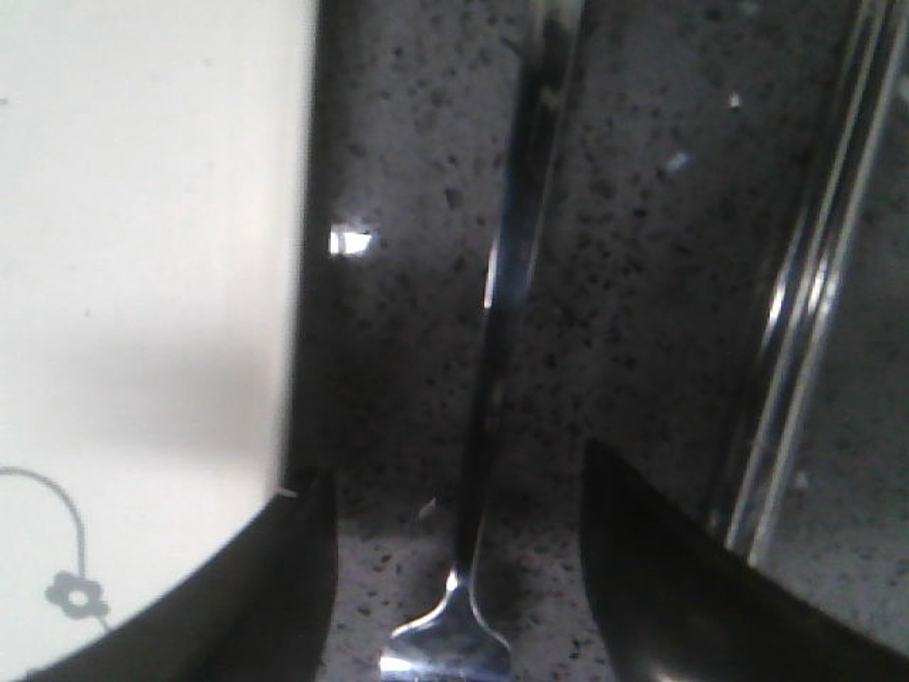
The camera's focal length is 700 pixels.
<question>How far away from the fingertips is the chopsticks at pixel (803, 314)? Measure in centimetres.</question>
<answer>6.7 cm</answer>
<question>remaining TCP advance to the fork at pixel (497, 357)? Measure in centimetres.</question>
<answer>1.6 cm</answer>
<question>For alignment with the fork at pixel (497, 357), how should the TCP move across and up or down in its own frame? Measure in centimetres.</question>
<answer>right: 0.5 cm, up: 2.2 cm</answer>
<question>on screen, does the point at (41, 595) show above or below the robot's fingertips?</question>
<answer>below</answer>
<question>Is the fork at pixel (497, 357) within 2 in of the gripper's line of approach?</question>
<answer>yes</answer>
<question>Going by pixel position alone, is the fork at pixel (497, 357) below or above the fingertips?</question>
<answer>above</answer>
